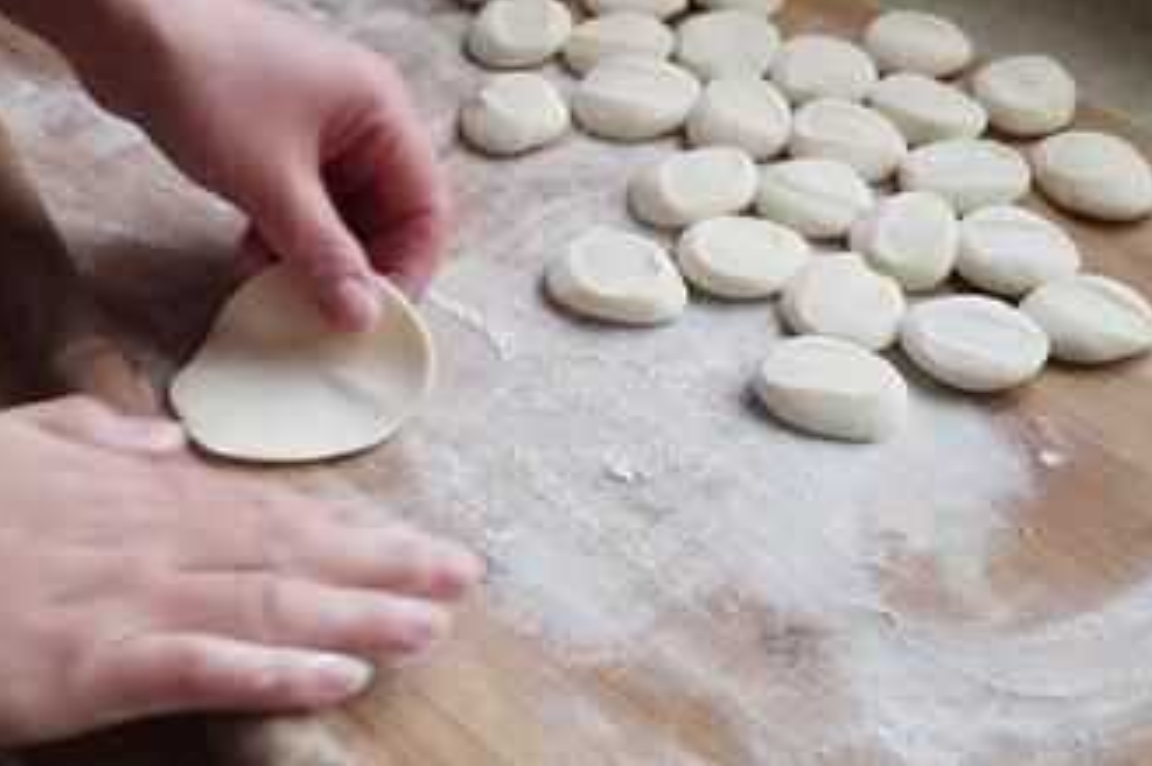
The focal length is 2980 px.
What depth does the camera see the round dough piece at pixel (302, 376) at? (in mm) About 823 millimeters.
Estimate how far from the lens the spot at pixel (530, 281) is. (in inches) About 34.3 inches.
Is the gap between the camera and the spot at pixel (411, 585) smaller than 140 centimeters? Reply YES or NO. YES.
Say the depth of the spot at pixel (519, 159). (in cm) About 91.5 centimeters.
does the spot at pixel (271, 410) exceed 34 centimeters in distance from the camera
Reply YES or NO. YES.
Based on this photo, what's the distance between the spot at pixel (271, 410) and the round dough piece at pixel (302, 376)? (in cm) About 1.5 centimeters.
